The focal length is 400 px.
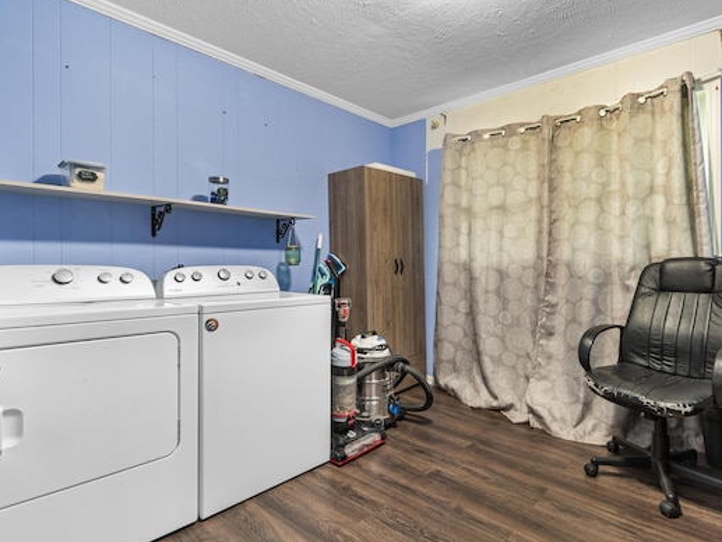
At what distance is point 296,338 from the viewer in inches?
81.9

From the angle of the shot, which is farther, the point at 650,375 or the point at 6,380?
the point at 650,375

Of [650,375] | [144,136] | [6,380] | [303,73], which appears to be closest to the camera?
[6,380]

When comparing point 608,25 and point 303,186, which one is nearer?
point 608,25

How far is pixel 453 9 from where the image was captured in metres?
2.08

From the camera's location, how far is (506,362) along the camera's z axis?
2862 millimetres

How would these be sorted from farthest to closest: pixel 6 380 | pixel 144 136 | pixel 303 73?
pixel 303 73 > pixel 144 136 > pixel 6 380

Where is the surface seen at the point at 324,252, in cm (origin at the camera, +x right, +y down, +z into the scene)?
(-28, -15, 321)

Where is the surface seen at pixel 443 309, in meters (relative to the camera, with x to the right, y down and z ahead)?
(0.68, 0.31, 3.24)

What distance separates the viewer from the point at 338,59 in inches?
104

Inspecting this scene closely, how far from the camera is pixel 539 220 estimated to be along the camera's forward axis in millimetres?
2711

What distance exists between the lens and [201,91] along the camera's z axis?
2493mm

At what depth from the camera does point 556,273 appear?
8.52 feet

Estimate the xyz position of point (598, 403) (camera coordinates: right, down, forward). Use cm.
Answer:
(143, 79, 233)

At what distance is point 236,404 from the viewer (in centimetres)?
185

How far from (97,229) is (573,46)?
293 cm

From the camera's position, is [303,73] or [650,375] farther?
[303,73]

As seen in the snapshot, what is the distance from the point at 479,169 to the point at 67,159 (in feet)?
8.38

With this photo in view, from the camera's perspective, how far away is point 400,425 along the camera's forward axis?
2.68m

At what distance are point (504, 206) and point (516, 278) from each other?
0.55m

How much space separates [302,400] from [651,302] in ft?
6.38

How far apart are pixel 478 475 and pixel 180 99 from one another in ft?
8.69

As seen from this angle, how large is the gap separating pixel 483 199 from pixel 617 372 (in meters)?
1.56
